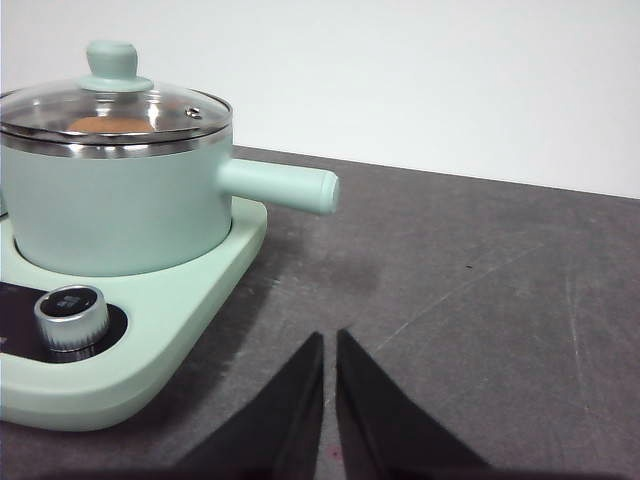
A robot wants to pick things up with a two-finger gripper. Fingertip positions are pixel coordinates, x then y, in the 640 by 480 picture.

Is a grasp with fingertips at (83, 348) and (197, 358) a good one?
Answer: No

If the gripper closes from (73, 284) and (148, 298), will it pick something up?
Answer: No

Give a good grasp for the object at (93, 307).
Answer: [[14, 339], [129, 312]]

